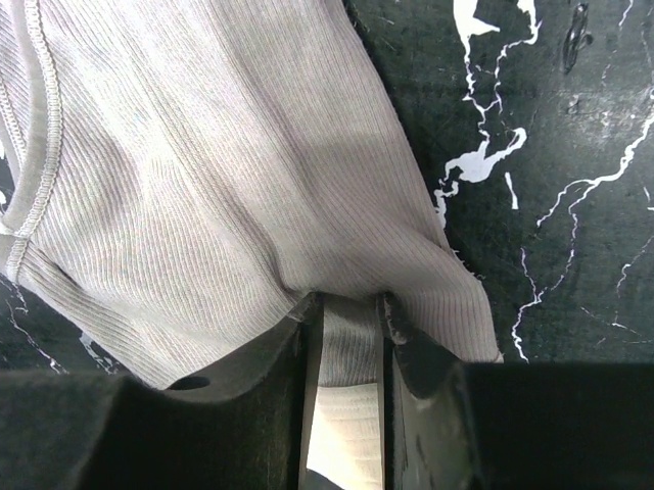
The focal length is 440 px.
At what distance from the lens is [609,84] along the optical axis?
0.313 feet

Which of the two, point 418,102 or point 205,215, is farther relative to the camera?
point 205,215

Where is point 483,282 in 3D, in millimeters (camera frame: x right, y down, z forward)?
(49, 12, 135)

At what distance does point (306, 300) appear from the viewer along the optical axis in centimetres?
13.7

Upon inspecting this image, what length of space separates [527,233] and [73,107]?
0.14 m

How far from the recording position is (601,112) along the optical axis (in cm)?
9.9

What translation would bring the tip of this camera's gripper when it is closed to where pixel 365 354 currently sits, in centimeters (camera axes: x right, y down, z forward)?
(0.7, 1.9, 0.3)

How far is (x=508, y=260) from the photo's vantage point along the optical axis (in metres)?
0.13

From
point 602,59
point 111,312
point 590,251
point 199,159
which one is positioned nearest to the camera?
point 602,59

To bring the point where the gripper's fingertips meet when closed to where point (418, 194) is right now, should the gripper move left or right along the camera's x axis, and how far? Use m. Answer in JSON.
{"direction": "right", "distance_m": 0.019}

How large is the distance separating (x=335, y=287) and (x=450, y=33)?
8.1 centimetres

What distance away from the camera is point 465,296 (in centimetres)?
13.3

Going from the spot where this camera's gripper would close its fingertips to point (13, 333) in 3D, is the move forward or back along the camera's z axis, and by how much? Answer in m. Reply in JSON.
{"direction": "forward", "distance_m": 0.103}

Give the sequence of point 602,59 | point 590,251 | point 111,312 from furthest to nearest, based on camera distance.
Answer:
1. point 111,312
2. point 590,251
3. point 602,59

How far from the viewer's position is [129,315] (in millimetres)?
176

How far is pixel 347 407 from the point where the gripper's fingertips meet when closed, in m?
0.04

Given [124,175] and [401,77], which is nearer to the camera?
[401,77]

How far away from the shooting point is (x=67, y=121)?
147 mm

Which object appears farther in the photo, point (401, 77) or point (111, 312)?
point (111, 312)

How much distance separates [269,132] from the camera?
12.7cm

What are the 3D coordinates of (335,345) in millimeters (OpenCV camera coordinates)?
(3, 35, 153)

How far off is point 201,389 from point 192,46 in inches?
3.66

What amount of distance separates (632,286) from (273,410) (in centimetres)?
10.7

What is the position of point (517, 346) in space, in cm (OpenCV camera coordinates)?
(6.5, 3.5, 14.5)

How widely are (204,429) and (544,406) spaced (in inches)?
1.39

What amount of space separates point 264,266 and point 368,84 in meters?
0.07

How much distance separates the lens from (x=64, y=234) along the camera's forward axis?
161 mm
